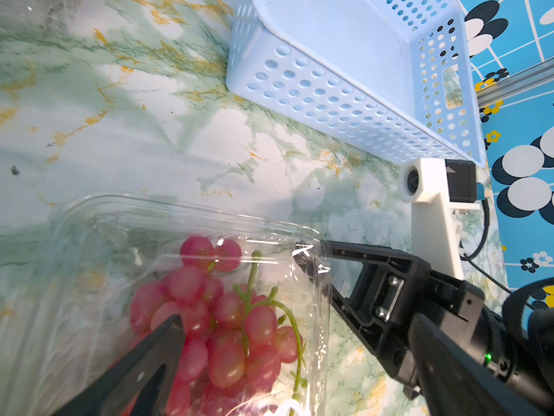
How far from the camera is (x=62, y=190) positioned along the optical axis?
0.138m

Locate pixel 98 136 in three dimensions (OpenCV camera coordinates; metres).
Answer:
(-0.109, -0.042, 0.148)

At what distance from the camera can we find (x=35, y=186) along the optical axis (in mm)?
132

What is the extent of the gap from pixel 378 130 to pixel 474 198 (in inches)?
3.90

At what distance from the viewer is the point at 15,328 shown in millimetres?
124

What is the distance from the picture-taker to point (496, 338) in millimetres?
149

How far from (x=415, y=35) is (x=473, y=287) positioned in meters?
0.421

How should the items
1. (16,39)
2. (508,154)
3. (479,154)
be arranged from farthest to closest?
(508,154) > (479,154) > (16,39)

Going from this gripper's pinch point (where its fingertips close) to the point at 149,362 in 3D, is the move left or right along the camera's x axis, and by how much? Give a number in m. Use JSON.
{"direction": "left", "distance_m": 0.049}

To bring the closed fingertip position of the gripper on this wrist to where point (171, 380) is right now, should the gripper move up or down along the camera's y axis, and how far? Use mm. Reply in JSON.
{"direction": "down", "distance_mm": 18}

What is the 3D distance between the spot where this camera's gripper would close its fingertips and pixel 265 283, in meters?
0.097

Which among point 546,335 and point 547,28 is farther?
point 547,28

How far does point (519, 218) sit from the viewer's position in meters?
0.554

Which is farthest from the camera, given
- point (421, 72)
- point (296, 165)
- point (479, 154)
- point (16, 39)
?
point (421, 72)

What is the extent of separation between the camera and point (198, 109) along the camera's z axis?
18.2 cm

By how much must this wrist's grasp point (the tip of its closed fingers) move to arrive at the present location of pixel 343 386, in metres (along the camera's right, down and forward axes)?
(0.057, 0.112, 0.128)

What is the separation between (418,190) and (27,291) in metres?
0.242

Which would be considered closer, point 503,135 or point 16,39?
point 16,39

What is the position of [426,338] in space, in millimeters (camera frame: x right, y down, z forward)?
(52, 42, 79)

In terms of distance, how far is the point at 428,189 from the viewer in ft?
0.541

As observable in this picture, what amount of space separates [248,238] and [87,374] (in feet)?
0.372

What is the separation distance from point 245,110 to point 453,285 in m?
0.197

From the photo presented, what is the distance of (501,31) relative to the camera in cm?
44.0

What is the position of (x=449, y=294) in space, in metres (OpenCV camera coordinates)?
(0.104, 0.048, 0.136)

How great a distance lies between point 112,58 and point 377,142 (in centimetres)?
24.1

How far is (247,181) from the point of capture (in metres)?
0.198
